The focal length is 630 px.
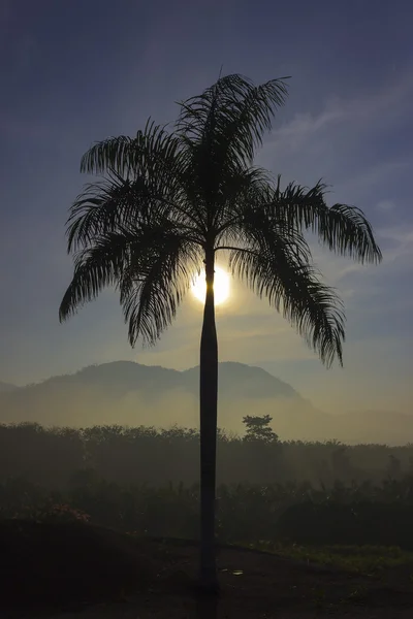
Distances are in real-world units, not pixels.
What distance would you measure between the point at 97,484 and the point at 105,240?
31.6m

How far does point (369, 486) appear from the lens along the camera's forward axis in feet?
136

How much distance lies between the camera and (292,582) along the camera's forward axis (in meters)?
12.0

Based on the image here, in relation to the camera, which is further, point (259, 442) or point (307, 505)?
point (259, 442)

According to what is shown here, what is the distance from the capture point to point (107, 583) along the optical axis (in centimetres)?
1125

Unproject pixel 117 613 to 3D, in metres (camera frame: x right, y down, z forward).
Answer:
(-1.39, 4.72, 9.84)

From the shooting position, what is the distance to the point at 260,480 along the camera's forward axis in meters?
66.2

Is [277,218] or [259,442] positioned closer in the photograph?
[277,218]

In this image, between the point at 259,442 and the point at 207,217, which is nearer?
the point at 207,217

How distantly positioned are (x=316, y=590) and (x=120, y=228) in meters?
7.59

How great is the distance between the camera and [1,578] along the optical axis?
35.4 feet

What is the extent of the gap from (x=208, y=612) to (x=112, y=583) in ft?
6.72

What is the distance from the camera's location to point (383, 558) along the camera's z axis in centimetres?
1722

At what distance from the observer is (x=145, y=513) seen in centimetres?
3309

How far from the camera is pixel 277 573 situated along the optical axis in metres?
12.7

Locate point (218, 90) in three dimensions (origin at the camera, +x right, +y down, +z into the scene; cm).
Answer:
(23, -424, 1223)

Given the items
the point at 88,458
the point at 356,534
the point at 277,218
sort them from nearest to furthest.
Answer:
1. the point at 277,218
2. the point at 356,534
3. the point at 88,458

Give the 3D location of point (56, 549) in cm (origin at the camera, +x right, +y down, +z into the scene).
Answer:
(-286, 457, 1205)

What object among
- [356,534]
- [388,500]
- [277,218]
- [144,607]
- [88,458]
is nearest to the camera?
[144,607]

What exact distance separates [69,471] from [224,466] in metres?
16.7

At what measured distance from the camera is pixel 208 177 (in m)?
11.9

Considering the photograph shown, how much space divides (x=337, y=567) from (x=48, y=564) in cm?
617

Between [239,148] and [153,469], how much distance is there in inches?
2183
